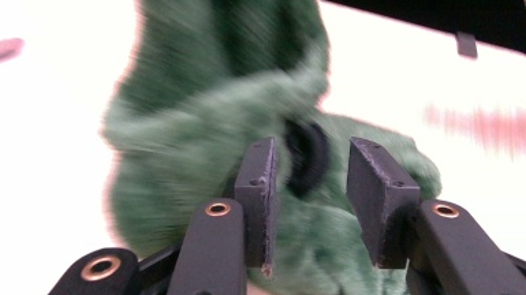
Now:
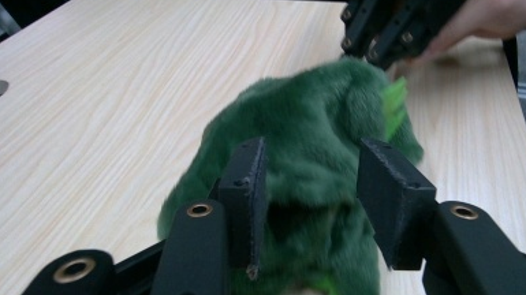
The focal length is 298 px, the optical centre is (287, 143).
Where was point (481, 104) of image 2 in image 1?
out of view
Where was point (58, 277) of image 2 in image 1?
on the gripper
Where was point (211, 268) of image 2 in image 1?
on the gripper
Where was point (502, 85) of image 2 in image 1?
out of view
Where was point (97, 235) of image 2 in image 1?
hidden
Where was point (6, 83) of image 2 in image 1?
[17, 40]
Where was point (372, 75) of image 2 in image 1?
moved
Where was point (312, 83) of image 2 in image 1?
moved
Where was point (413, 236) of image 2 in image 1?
on the gripper
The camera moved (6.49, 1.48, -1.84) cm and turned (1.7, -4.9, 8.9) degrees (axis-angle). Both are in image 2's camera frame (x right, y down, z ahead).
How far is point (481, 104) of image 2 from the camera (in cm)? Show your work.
In image 1: out of view, so can't triangulate
Depth ≈ 24.8 cm
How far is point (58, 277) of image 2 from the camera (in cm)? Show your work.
In image 1: it moves with the camera, so can't triangulate
Depth ≈ 5.2 cm
